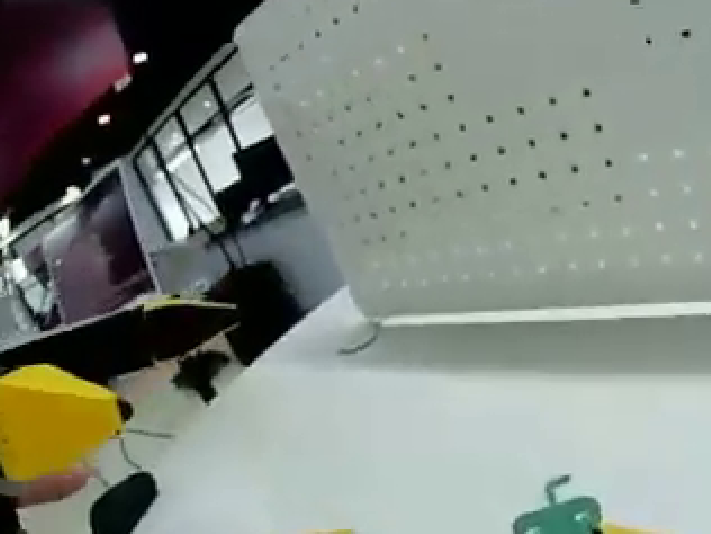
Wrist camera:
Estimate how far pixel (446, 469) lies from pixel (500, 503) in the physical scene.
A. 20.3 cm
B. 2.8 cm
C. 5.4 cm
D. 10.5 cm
C.
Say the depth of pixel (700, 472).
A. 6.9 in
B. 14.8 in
A.
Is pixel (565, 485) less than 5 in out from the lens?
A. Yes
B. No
B.
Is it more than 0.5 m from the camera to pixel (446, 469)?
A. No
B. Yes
A.
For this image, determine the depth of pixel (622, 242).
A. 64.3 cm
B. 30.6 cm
B.
